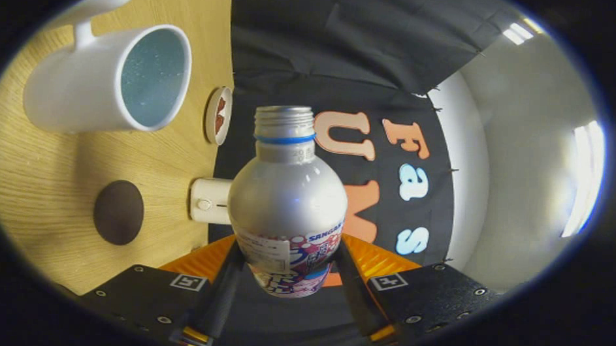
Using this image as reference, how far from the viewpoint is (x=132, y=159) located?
0.193m

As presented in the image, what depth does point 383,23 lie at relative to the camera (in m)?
0.595

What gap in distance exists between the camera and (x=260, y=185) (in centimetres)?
9.5

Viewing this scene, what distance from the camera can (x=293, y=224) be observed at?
93 mm

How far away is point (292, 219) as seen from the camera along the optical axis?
9.3 centimetres

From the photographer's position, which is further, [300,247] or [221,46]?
[221,46]

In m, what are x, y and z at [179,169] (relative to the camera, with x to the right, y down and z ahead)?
(-0.252, -0.005, 0.368)

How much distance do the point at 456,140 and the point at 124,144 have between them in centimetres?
183.3

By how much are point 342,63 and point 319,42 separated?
0.576 ft

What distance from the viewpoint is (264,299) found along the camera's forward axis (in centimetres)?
71.2

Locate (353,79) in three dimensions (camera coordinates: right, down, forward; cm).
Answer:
(23.5, -52.2, 95.3)

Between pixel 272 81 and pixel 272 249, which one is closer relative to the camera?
pixel 272 249

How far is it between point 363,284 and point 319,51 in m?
0.935

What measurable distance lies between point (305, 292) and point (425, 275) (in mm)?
88

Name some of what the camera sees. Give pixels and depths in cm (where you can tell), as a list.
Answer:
- counter [36,178]
- dark round coaster [119,211]: 16.3 cm
- white cup [109,81]
- bottle [287,198]: 9.3 cm

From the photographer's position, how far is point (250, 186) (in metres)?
0.096

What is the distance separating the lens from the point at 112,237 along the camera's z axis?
0.478 ft

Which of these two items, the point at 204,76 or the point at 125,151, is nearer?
the point at 125,151
